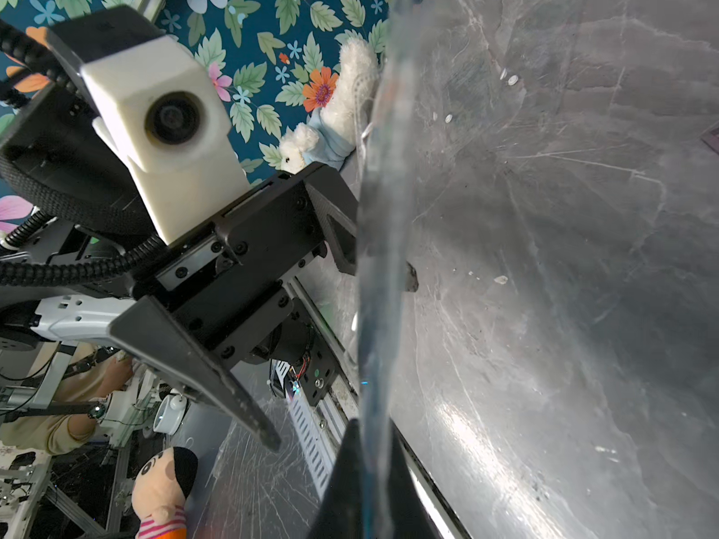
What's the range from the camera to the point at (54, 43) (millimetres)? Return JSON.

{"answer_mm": 96}

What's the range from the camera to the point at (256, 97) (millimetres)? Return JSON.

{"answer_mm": 617}

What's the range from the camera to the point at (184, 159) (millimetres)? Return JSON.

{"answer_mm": 111}

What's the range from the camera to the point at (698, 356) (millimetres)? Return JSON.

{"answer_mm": 197}

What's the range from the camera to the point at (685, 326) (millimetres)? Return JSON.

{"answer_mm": 206}

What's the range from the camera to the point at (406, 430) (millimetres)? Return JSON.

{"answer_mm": 332}

